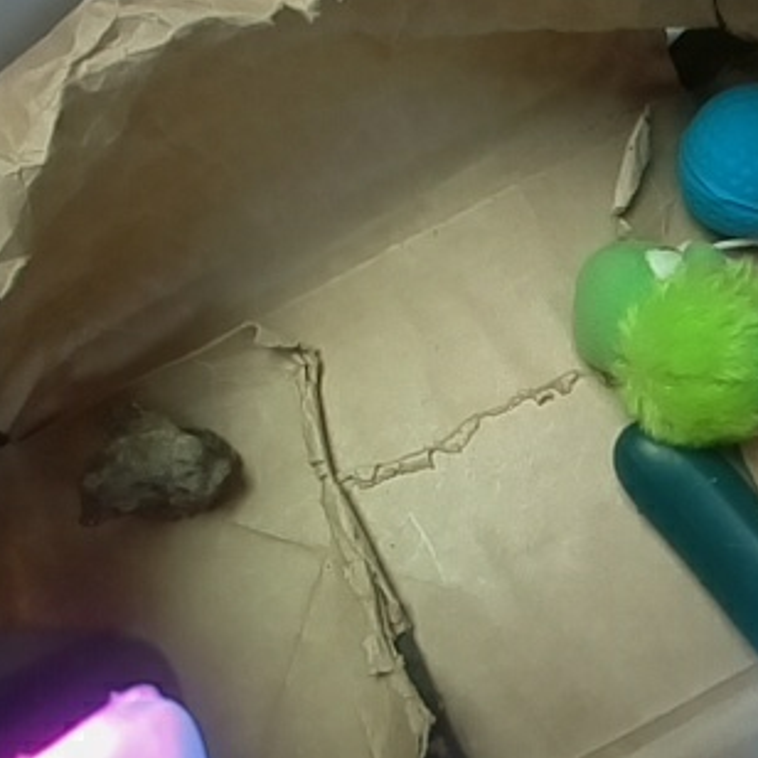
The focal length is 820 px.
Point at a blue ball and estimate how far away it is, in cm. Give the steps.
Pixel: (754, 151)
Edge pixels: (755, 84), (755, 237)
Size in the image = 237 − 84 = 153 px
True size ≈ 3.9 cm
Distance = focal length × true size ÷ size in the image = 820 × 3.9 ÷ 153 = 20.9 cm
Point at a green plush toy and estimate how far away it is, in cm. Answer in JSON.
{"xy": [700, 348], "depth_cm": 18.0}
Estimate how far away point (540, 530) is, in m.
0.222
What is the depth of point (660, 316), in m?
0.188
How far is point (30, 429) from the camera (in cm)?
23.9
